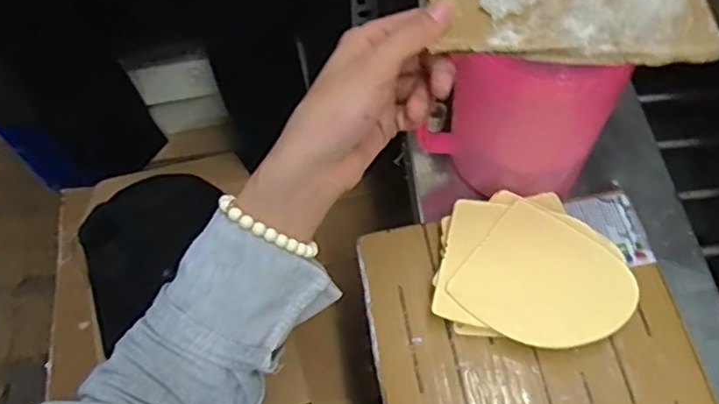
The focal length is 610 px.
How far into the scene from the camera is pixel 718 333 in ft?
1.498

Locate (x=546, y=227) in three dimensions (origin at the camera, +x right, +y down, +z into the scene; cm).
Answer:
(15.3, 2.1, 48.1)

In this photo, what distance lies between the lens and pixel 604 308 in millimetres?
447

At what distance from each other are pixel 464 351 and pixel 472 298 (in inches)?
1.68

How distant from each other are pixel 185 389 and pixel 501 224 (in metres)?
0.265

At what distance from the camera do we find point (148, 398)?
0.353 meters

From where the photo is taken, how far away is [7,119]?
1.050 m

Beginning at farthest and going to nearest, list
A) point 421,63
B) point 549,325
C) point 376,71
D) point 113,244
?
1. point 113,244
2. point 549,325
3. point 421,63
4. point 376,71

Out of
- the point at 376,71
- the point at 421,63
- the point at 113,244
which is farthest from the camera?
the point at 113,244

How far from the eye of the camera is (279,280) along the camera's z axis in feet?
1.190

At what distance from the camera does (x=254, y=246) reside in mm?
353

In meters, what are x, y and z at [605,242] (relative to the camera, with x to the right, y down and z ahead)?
(0.200, 0.033, 0.473)

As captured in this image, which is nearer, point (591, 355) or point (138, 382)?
point (138, 382)

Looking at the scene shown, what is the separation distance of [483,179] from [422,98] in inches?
7.50

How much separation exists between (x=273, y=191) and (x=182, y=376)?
119 mm

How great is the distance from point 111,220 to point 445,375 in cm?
44.4

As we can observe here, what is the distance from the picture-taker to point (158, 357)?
35.3 centimetres

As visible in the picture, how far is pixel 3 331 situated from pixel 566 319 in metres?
1.345

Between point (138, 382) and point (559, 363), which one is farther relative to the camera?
point (559, 363)

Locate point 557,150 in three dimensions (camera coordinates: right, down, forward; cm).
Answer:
(15.9, -4.2, 47.8)

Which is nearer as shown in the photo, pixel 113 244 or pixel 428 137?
pixel 428 137

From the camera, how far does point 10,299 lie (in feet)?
4.633

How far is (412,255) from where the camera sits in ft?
1.664
